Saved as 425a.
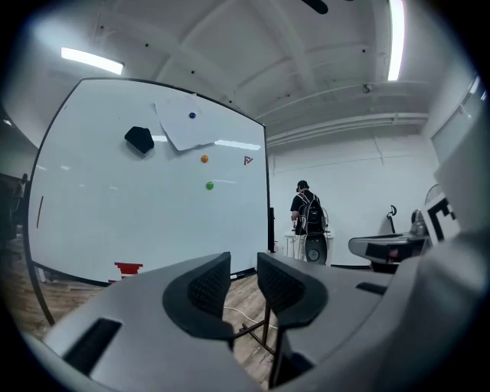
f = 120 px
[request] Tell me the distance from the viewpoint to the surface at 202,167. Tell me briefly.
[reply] Close to 46.3 cm.
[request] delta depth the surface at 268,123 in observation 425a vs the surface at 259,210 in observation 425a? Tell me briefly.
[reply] About 219.6 cm.
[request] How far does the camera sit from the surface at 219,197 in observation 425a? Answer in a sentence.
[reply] It's roughly 49.3 cm from the lens.
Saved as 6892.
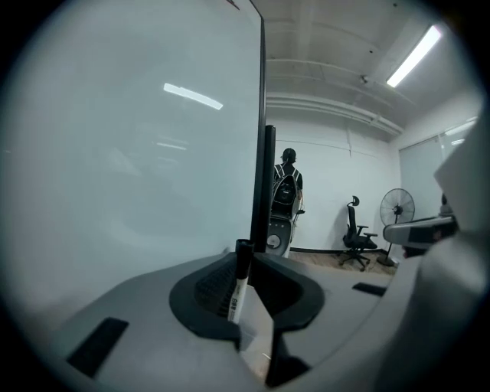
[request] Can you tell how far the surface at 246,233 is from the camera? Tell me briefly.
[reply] Depth: 15.7 cm.
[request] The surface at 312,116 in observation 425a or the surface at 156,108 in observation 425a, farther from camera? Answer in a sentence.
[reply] My answer is the surface at 312,116 in observation 425a.
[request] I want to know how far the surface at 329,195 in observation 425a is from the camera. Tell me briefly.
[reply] 212.5 cm or so.
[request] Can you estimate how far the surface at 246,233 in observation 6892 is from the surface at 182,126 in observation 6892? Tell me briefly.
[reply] approx 14.2 cm
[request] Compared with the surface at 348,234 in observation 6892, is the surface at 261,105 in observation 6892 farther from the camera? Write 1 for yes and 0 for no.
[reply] 0
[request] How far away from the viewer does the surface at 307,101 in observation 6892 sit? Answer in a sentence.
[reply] It's 161.6 cm away.
